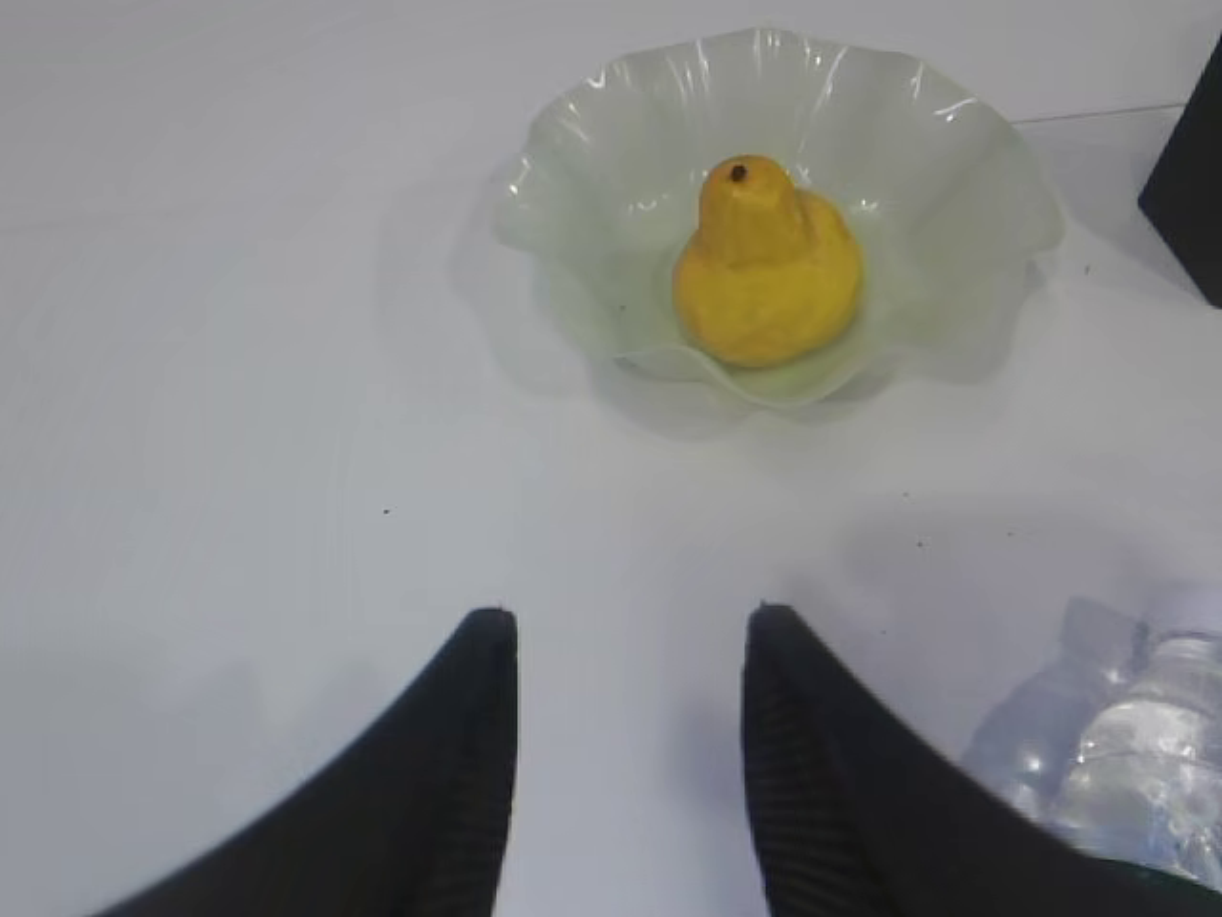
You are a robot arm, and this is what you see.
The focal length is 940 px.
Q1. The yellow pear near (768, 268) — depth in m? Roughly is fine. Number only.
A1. 0.35

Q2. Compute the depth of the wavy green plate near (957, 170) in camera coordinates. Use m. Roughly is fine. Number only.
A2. 0.41

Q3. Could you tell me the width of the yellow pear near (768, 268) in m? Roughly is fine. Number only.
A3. 0.07

